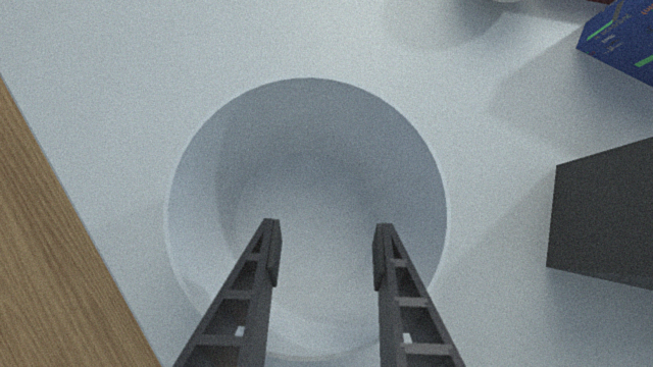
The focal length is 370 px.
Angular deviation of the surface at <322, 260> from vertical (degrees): 90
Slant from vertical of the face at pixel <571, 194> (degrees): 0
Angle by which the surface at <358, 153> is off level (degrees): 74
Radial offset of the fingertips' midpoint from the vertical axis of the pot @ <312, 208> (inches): 0.4
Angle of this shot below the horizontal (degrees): 80
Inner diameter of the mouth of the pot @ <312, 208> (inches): 4.3
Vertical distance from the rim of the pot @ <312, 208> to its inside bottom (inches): 2.7
